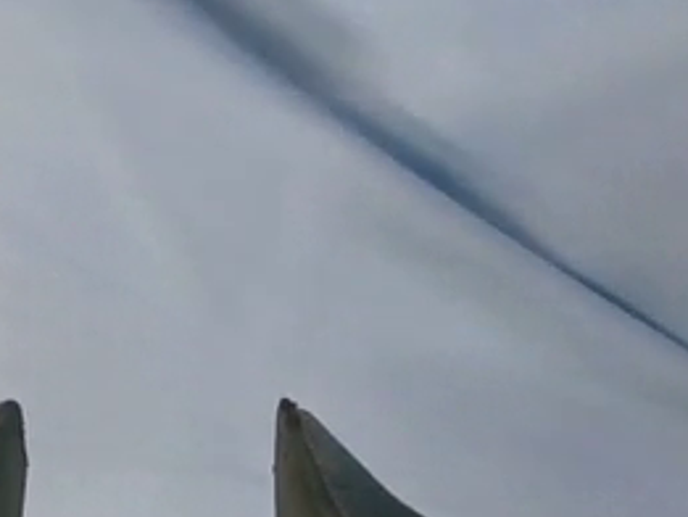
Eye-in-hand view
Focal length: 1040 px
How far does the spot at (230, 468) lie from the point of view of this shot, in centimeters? Approximately 25.2 cm.
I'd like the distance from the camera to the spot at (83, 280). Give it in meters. The spot at (83, 280) sits about 0.255 m away.
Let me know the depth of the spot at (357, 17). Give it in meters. Somewhere near 0.214 m.
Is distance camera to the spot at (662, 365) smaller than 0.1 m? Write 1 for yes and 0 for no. 0
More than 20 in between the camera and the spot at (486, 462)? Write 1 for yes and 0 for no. 0
